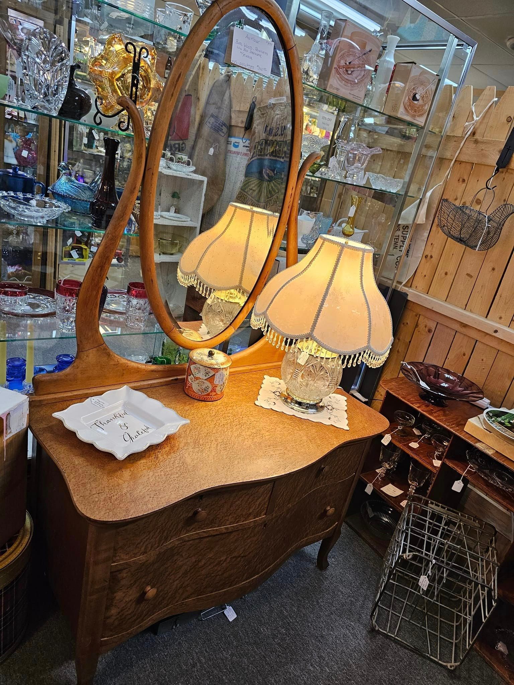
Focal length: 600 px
farther from viewpoint the lace doily vs the metal wire crate = metal wire crate
farther from viewpoint the white ceramic tray vs the cardboard box on shelf at 349,61 = cardboard box on shelf
farther from viewpoint the table lamp at 325,318 vs pixel 467,223 = pixel 467,223
farther from viewpoint pixel 455,300 vs pixel 102,413 = pixel 455,300
pixel 126,66 depth (centimeters) = 139
Euclidean distance the lace doily at 321,417 to the cardboard box on shelf at 349,61 (centimeters) = 109
